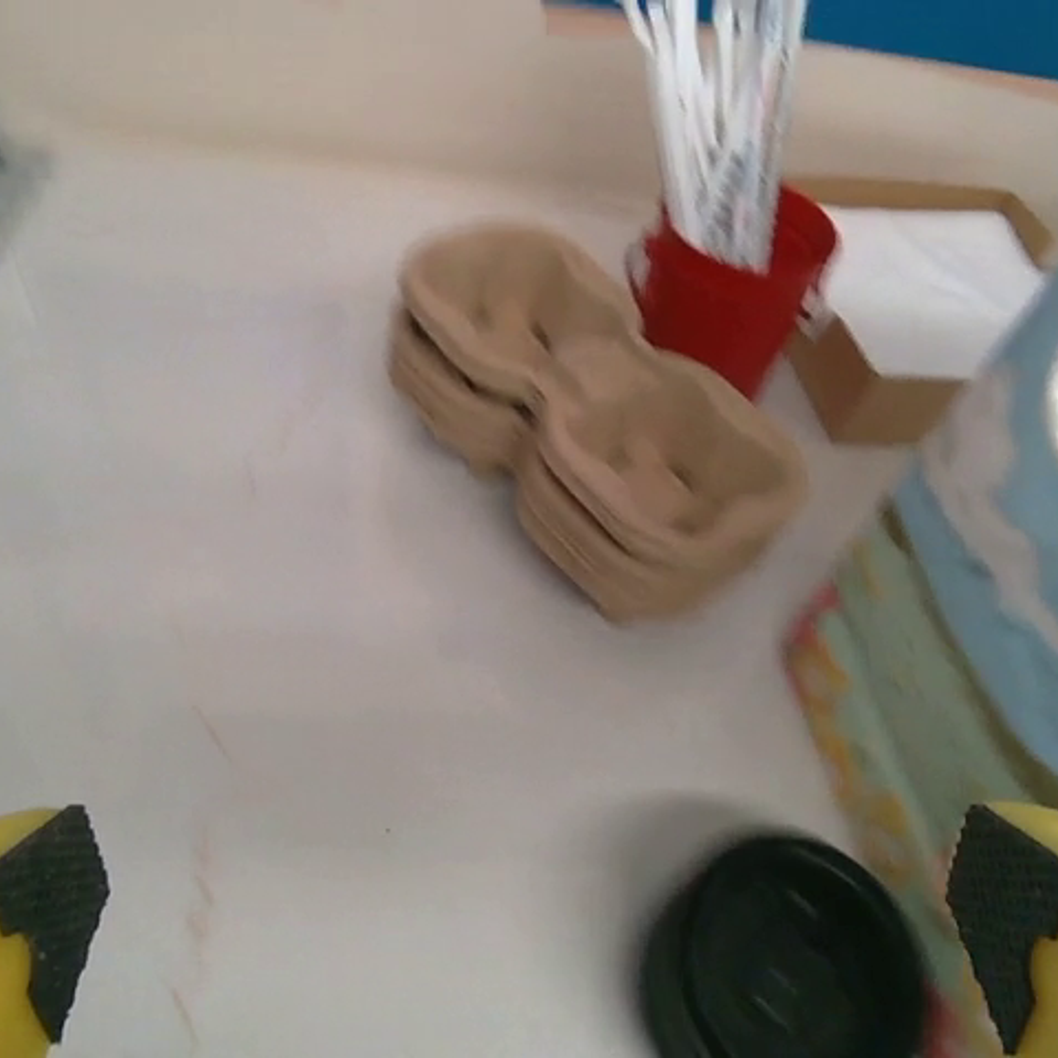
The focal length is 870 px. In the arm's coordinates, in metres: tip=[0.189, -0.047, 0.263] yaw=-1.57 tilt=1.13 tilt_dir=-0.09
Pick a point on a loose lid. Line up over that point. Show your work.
Loose lid: pixel (774, 970)
Where the gripper would land: below the picture
Offset right in the picture ≈ 0.125 m
Offset up in the picture ≈ 0.033 m
Picture right, in the arm's axes = (cos(yaw), sin(yaw)) = (cos(-1.57), sin(-1.57)) = (0.001, -1.000)
Picture up, in the arm's axes = (-sin(yaw), cos(yaw)) = (1.000, 0.001)
Move = offset right × picture right + offset up × picture up = 0.125 × (0.001, -1.000) + 0.033 × (1.000, 0.001) = (0.033, -0.125) m
New position = tip + move = (0.189, -0.047) + (0.033, -0.125) = (0.222, -0.172) m
Distance to move = √(0.033² + (-0.125)²) = 0.129 m
Lined up already (within 0.02 m)? 0.129 ≥ 0.02, so no
